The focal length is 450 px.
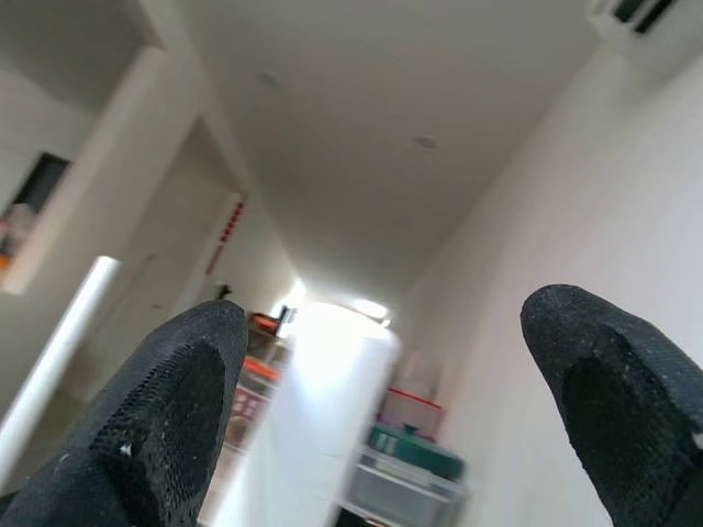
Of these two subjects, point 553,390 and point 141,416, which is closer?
point 141,416

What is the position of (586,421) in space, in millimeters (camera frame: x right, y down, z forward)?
(41, 28, 76)

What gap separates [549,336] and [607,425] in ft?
0.070

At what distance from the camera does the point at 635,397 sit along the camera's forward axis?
2.50 inches

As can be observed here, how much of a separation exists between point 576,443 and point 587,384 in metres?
0.016

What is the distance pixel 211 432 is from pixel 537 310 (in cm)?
7.0

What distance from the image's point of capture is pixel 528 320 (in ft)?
0.328

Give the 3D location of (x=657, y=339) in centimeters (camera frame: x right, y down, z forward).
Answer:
(4.9, 1.3, 7.0)

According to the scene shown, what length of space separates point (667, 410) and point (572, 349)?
0.019 m

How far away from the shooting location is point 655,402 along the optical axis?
0.201 feet

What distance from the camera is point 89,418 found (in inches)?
2.37

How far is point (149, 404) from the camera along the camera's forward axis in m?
0.061

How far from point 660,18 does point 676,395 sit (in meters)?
1.141

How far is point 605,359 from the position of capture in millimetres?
70

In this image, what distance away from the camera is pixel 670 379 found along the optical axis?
2.44 inches

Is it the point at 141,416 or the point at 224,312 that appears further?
the point at 224,312

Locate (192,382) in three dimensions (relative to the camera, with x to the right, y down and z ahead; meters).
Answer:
(-0.024, 0.019, 0.069)

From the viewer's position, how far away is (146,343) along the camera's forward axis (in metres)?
0.073

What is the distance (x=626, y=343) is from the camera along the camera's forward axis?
0.225ft
